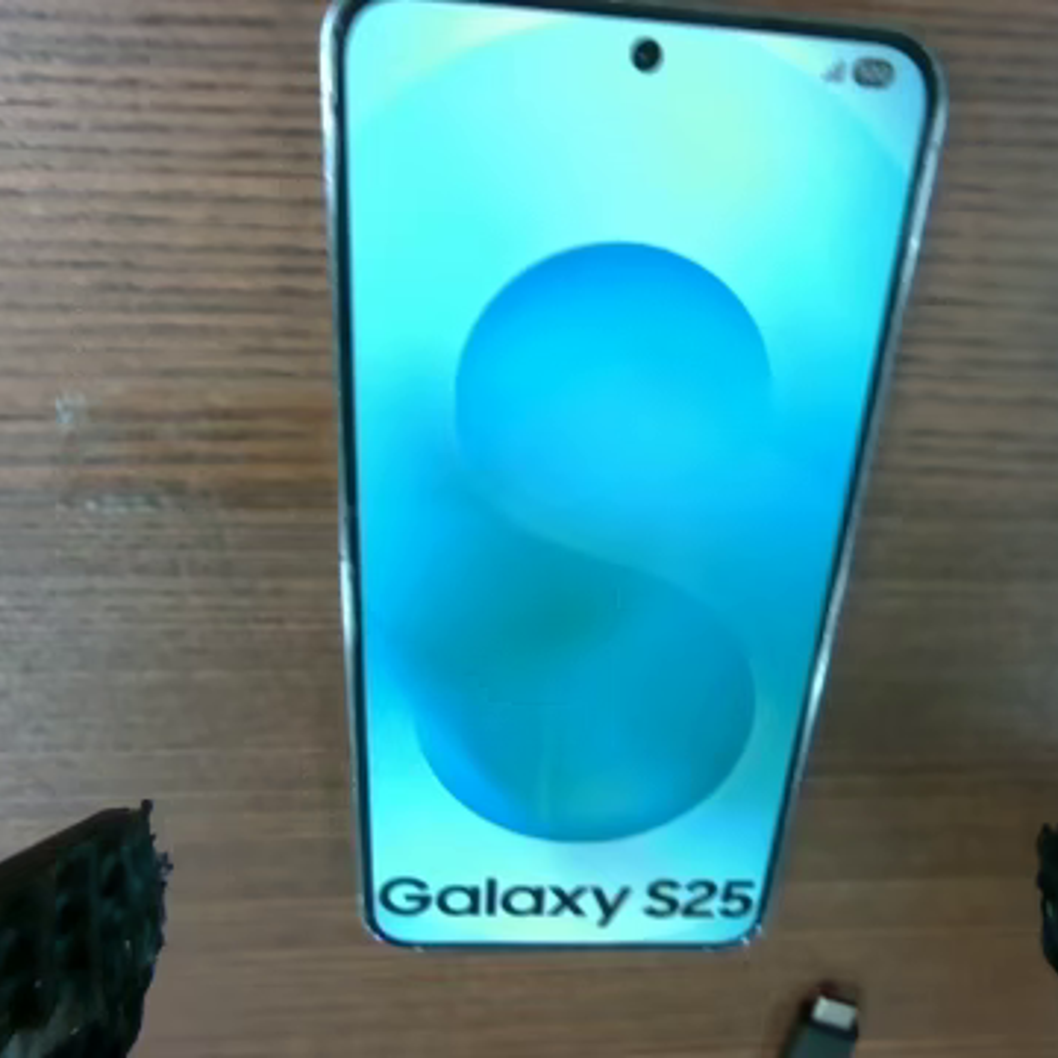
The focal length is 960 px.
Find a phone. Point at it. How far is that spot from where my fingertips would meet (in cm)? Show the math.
Where the fingertips would meet: at (612, 870), depth ≈ 9.5 cm
Phone: at (630, 177), depth ≈ 11.3 cm
Ahead = object depth - fingertip depth = 11.3 - 9.5 = 1.8 cm
Right of the fingertips ≈ 0.2 cm
Down from the fingertips ≈ -7.6 cm
Straight-line distance = sqrt(ahead^2 + right^2 + down^2) = sqrt(1.8^2 + 0.2^2 + (-7.6)^2) = 7.8 cm
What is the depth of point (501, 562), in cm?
13.4
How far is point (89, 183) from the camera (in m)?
0.115
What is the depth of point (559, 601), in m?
0.137
